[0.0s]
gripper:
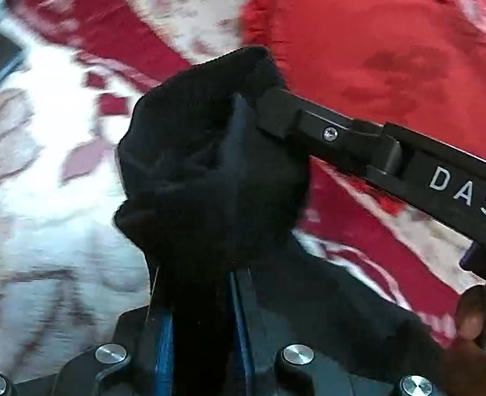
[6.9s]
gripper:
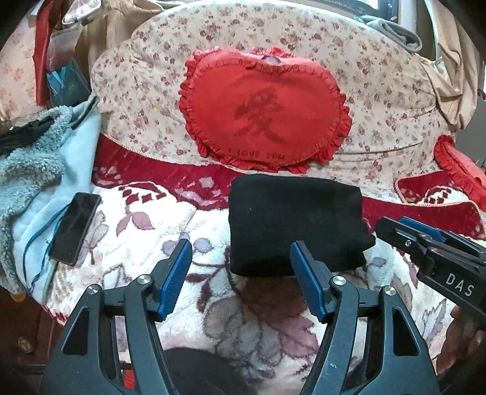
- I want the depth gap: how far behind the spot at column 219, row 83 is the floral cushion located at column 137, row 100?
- The gap is 135 millimeters.
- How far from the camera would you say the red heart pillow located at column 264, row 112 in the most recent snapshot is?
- About 378 millimeters from the camera.
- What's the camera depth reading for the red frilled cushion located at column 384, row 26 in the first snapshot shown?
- The depth is 380 millimeters.
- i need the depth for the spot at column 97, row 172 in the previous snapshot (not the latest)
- Depth: 236 millimeters.
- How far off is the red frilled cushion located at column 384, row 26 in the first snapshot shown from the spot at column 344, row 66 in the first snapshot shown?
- I get 66 millimeters.
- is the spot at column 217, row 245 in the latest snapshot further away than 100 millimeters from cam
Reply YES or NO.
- YES
